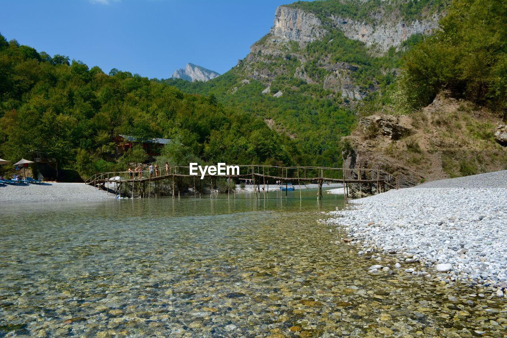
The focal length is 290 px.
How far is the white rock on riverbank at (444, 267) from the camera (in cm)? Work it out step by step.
Edges: (436, 267), (452, 267)
Actual size ≈ 33.6 cm
Size in the image = 452 − 436 = 16 px
Distance = focal length × actual size ÷ size in the image = 290 × 33.6 ÷ 16 = 609.0 cm
